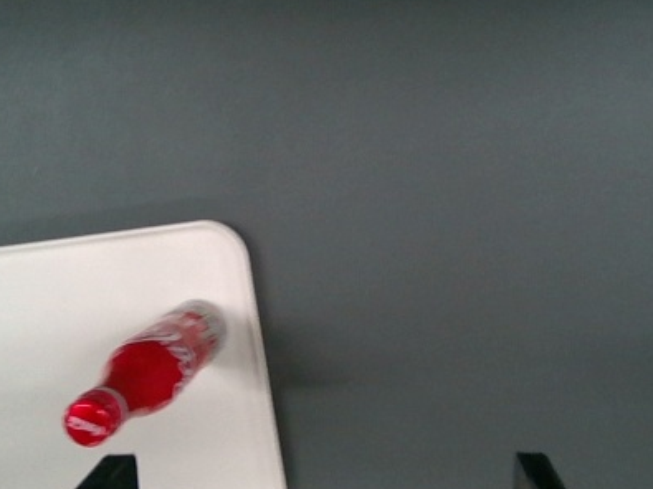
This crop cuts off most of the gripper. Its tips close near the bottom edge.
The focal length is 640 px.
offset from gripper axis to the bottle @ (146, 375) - 11.6 cm left, then 4.9 cm down
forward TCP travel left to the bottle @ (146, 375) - 21.0 cm
